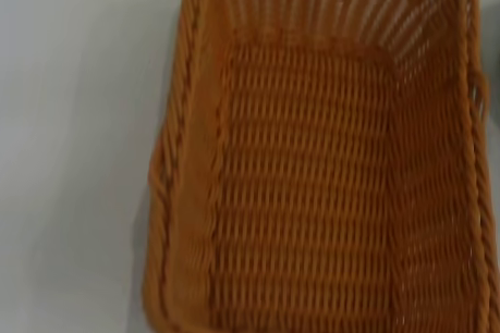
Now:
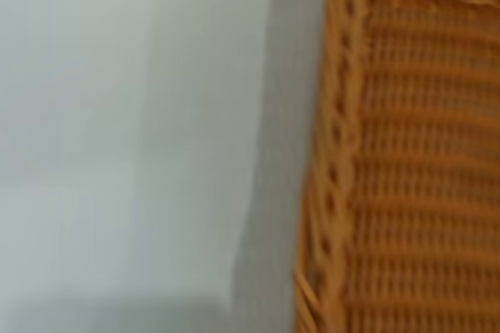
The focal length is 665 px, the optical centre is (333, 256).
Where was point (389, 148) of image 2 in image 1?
[249, 140]
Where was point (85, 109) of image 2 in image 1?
[27, 115]
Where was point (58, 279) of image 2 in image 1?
[1, 223]
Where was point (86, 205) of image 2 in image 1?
[25, 175]
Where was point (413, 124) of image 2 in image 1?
[267, 124]
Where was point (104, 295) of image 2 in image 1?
[34, 234]
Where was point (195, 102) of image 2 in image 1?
[107, 111]
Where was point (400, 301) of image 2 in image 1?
[257, 241]
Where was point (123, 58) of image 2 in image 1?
[57, 83]
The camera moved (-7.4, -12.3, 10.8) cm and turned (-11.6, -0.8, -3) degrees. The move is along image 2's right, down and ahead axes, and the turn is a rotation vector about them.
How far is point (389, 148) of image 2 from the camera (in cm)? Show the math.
Match in image 1: (249, 140)
Lens distortion: small
Corrected for the turn = (249, 140) rotated by (11.6, 0.8, 3) degrees = (264, -10)
Parallax in y = -10 − 148 = -158 px
Pixels from centre = -10 − 256 = -266 px
Depth = (focal length × move down − pixels from centre × move ahead) ÷ parallax = (665 × (-12.3) − (-266) × 10.8) ÷ (-158) = (-8179.5 − (-2872.8)) ÷ (-158) = -5306.7 ÷ (-158) = 33.6 cm
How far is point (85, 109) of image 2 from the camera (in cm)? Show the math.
Match in image 1: (27, 115)
Lens distortion: too large to triangulate
Depth ≈ 30.7 cm
